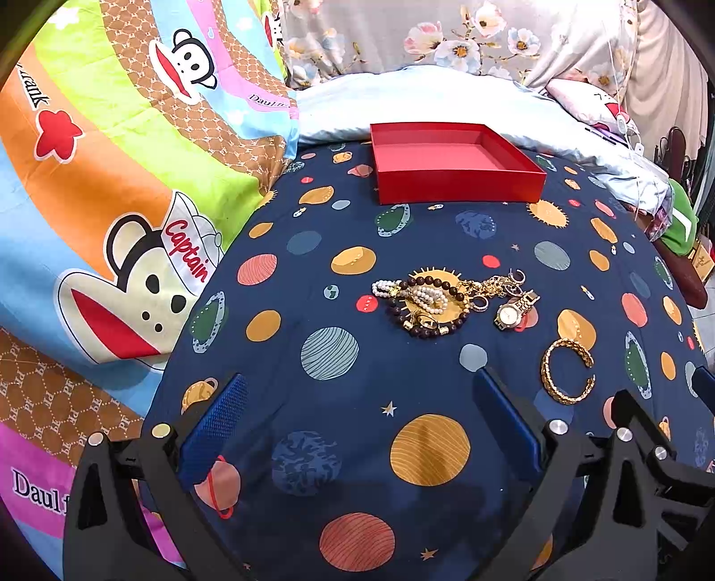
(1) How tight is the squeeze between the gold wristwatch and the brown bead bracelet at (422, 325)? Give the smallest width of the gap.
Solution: about 25 mm
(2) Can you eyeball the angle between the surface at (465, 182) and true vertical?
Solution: about 0°
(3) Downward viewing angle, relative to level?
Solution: about 49°
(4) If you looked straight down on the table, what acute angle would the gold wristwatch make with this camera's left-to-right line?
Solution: about 30°
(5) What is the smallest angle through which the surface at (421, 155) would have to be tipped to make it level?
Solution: about 1°
